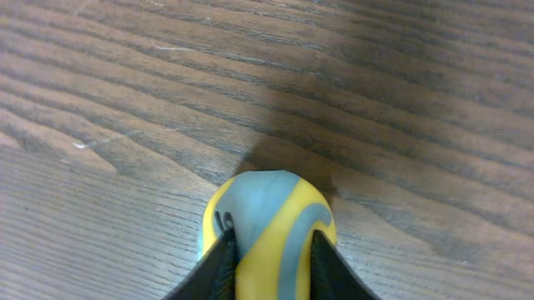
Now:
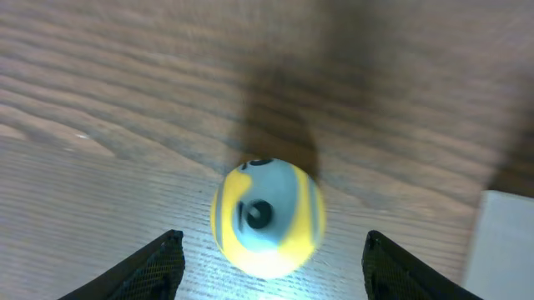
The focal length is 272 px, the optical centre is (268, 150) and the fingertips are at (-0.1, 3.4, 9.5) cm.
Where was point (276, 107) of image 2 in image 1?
[316, 114]
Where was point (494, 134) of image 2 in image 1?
out of view
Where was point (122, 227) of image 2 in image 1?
[123, 257]
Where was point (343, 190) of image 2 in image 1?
[405, 230]
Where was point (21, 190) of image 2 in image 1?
[14, 206]
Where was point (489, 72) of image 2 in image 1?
out of view
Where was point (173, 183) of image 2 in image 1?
[185, 208]
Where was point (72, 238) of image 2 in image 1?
[69, 266]
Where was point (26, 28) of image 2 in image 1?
[18, 14]
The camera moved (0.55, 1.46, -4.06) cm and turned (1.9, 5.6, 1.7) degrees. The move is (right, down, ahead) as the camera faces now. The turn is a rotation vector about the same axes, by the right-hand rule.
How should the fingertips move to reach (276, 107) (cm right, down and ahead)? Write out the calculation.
In image 1: (316, 114)
Lens distortion: small
Without the rotation = (316, 114) rotated by (-1.9, -5.6, -1.7) degrees = (288, 123)
Shift in y = 123 − 107 = 16 px
Pixels from centre = 123 − 150 = -27 px
Depth = (focal length × move down − pixels from centre × move ahead) / shift = (272 × 1.46 − (-27) × (-4.06)) / 16 = (397.12 − 109.62) / 16 = 287.5 / 16 = 18.0 cm
Right of the camera = (x − centre x) × depth / focal length = (276 − 268) × 18.0 / 272 = 0.5 cm
Down from the camera = (y − centre y) × depth / focal length = (107 − 150) × 18.0 / 272 = -2.8 cm
From the fingertips = (right, down, depth) − fingertips = (0.5, -2.8, 18.0) − (-0.1, 3.4, 9.5) = (0.6, -6.2, 8.5) cm
Would the fingertips close on that exact spot? no
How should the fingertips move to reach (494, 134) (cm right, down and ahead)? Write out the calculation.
In image 1: out of view, so can't triangulate
Estimated depth ≈ 16.6 cm
Right of the camera ≈ 14.0 cm
Down from the camera ≈ -1.0 cm
From the fingertips = (right, down, depth) − fingertips = (14.0, -1.0, 16.6) − (-0.1, 3.4, 9.5) = (14.1, -4.4, 7.1) cm
Would the fingertips close on that exact spot? no
